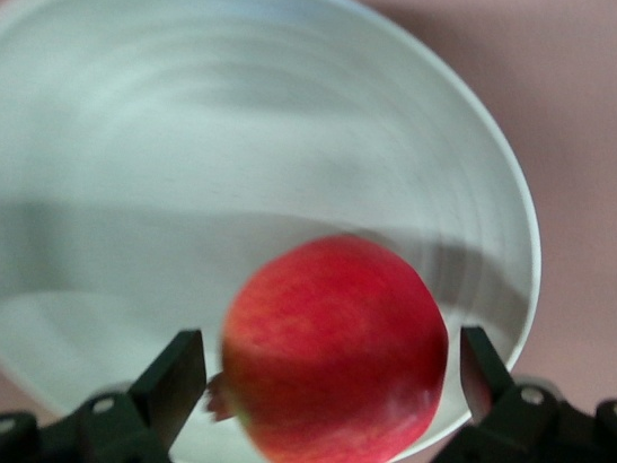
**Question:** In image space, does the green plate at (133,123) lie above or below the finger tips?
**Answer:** above

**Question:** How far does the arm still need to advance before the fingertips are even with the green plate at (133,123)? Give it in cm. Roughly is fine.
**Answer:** 1 centimetre

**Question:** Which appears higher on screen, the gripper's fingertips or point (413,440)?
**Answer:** the gripper's fingertips

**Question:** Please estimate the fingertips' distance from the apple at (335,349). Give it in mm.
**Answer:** 42 millimetres

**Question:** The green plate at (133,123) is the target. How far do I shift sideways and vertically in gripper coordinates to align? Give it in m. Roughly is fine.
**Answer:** 0.08 metres left / 0.09 metres up

